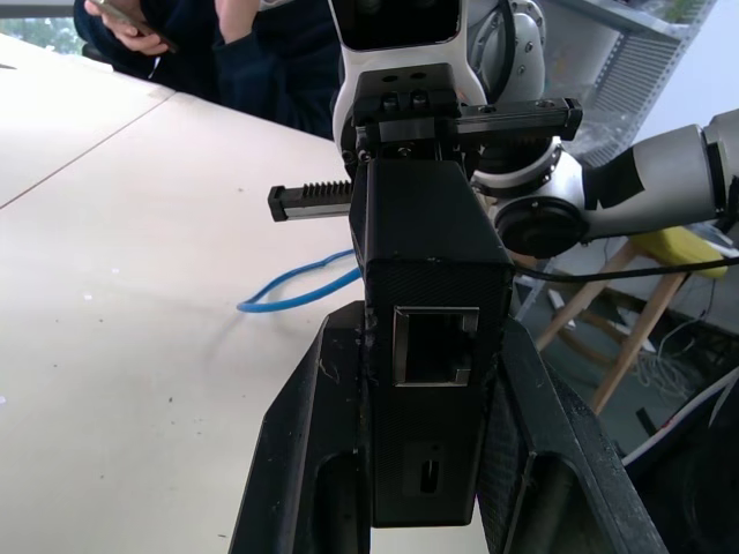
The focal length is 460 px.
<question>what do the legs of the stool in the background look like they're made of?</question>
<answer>wood, by the look of it</answer>
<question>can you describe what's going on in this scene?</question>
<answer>a gripper is holding a black box-shaped part with a square port on its front, above a pale tabletop. another robot arm in white and black is right behind it, and a blue cable lies on the table. in the background there's a person in dark clothes holding a phone, plus a stool with a yellow seat.</answer>
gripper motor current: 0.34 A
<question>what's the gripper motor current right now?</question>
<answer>the gripper motor current is 0.34 A.</answer>
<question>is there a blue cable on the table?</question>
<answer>yes, a blue cable is lying on the tabletop.</answer>
<question>How far back from the lens is the small black box near column 430, row 242 in centimeters?</question>
<answer>6.9 cm</answer>
